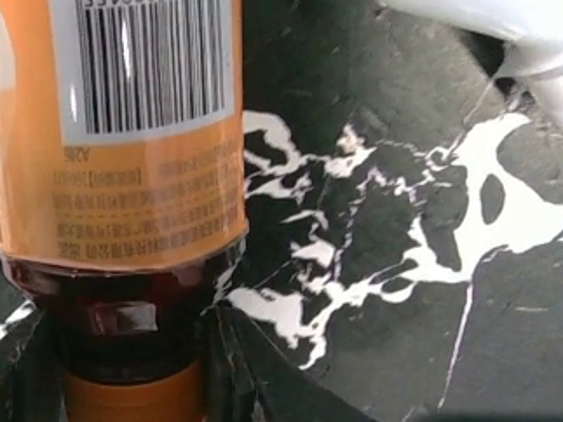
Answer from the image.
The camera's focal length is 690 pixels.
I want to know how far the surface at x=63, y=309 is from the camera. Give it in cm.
11 centimetres
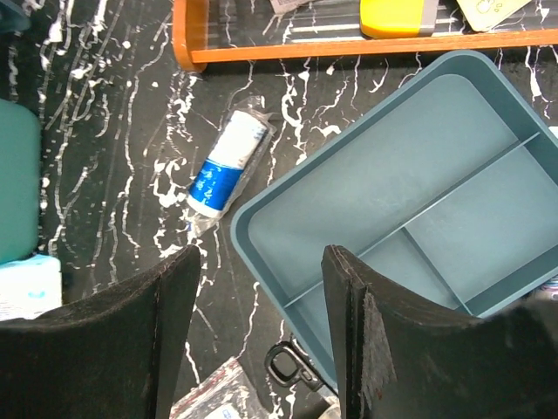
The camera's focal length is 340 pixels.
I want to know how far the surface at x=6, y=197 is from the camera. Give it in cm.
30 centimetres
